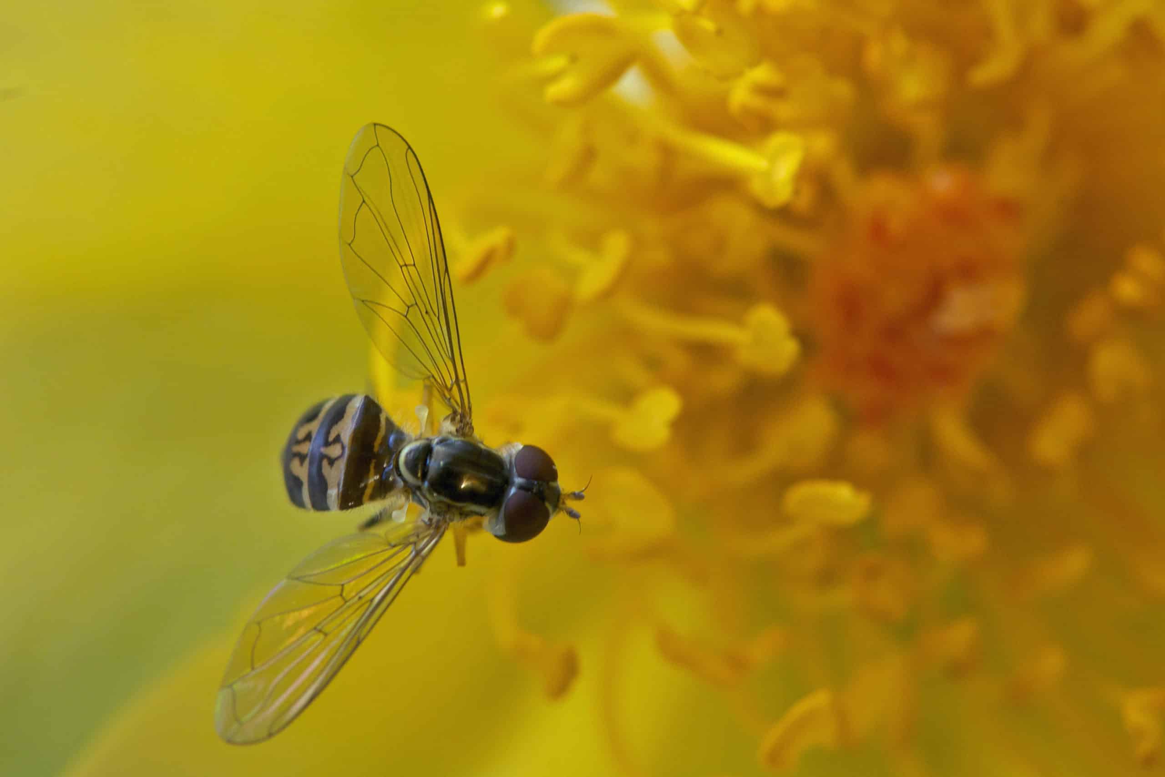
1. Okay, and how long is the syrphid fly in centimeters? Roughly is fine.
1 centimeter.
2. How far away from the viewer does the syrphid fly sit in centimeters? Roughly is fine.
5 centimeters.
